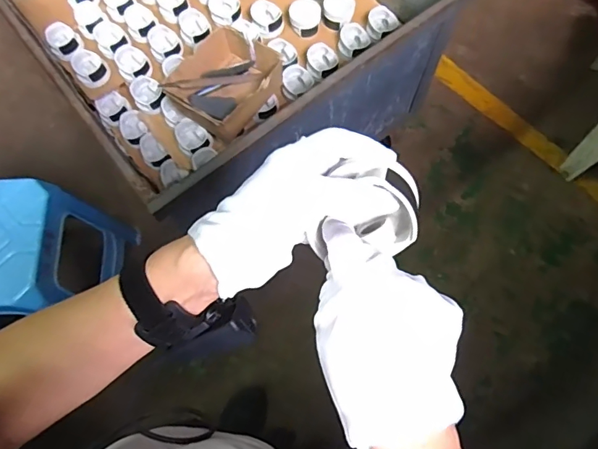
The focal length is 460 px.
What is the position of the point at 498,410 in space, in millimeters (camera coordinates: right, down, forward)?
(546, 509, 1260)

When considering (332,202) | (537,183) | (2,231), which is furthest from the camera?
(537,183)

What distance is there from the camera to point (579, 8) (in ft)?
5.227

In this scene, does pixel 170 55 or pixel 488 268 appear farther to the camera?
pixel 488 268

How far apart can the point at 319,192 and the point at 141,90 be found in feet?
2.762

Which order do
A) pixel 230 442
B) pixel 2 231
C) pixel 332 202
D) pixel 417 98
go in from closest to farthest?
pixel 332 202 < pixel 230 442 < pixel 2 231 < pixel 417 98

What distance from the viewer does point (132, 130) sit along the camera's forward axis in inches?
42.06

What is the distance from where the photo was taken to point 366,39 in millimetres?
1089

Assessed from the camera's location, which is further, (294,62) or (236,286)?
(294,62)

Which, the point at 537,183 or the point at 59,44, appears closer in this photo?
the point at 59,44

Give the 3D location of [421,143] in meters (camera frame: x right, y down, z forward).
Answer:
(0.417, -0.274, 1.567)

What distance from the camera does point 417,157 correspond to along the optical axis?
156.0 centimetres

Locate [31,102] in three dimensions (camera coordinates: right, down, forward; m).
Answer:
(-0.859, -0.391, 1.478)

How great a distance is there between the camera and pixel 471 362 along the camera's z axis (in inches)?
53.60

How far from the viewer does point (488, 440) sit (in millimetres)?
1244

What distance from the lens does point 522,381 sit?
49.23 inches

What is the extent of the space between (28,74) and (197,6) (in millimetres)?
983

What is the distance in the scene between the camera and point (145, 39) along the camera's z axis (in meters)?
1.100

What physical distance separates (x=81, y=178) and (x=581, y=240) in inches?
63.04

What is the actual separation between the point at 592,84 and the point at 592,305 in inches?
28.94

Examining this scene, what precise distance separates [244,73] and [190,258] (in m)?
0.808

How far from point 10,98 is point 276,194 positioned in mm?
1837

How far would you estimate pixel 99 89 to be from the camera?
3.617 ft
